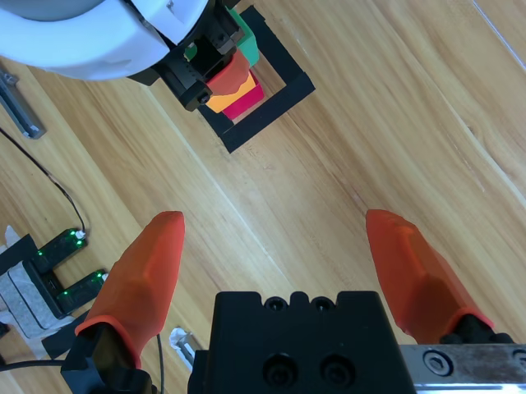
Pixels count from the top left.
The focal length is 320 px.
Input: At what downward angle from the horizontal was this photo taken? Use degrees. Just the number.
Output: 83
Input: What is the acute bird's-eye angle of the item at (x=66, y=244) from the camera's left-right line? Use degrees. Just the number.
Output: 32
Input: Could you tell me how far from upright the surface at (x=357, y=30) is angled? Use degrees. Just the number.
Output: 90
